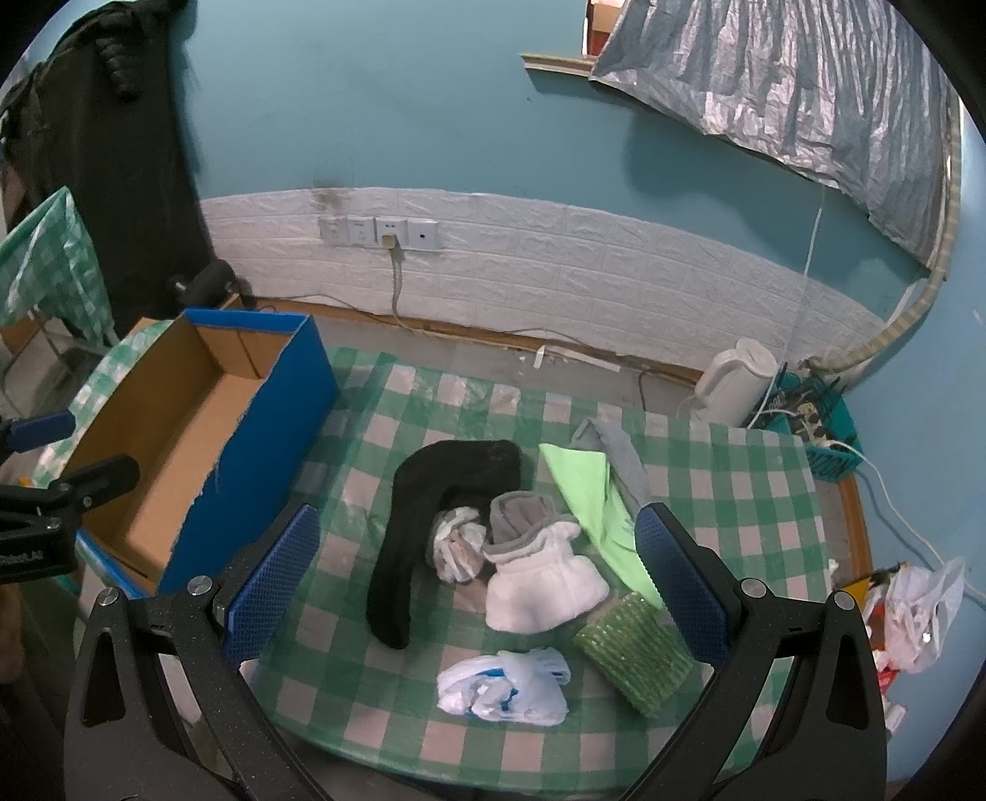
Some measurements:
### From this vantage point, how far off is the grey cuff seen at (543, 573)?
26.5 centimeters from the camera.

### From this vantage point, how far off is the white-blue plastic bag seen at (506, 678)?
22.0 centimeters from the camera.

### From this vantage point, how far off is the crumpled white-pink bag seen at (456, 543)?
28.6 centimeters from the camera.

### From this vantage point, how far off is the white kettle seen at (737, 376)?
69.8 centimeters from the camera.

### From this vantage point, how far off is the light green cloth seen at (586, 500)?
35.0 centimeters from the camera.

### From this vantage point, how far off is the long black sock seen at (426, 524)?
28.8 centimeters from the camera.

